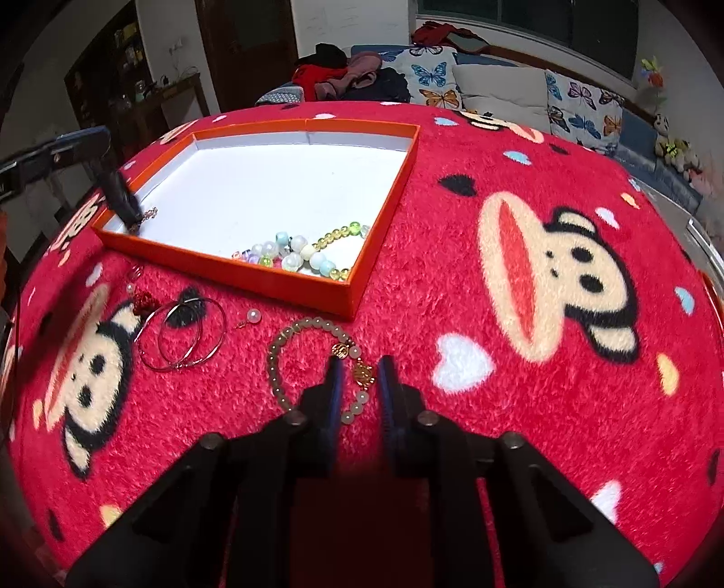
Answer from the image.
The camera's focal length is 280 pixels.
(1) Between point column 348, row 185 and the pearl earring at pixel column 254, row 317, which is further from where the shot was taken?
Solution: point column 348, row 185
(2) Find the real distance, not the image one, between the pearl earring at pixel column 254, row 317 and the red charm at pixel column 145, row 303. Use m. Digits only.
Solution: 0.085
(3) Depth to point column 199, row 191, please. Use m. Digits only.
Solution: 0.228
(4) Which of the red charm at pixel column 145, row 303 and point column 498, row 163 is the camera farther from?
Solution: point column 498, row 163
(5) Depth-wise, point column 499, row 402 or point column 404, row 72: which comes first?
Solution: point column 499, row 402
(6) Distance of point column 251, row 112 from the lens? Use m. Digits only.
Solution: 0.395
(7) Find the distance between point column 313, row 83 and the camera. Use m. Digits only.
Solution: 1.063
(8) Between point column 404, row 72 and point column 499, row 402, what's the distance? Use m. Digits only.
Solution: 1.696
